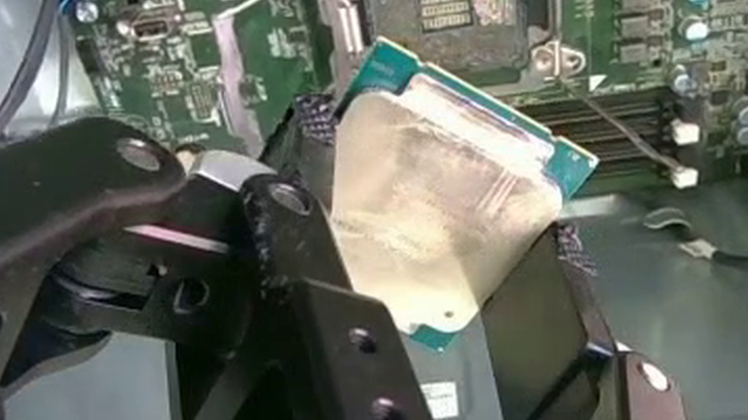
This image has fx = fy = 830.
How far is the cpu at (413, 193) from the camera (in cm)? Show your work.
Physical size ~ 4.0 cm
Opposite edges: (335, 148), (521, 256)
Size in pixels = sqrt((521 - 335)**2 + (256 - 148)**2) = 215 px
Depth = focal length * physical size / size in pixels = 830 * 4.0 / 215 = 15.4 cm
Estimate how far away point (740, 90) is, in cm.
32.8
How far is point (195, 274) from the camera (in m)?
0.106
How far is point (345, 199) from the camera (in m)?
0.146
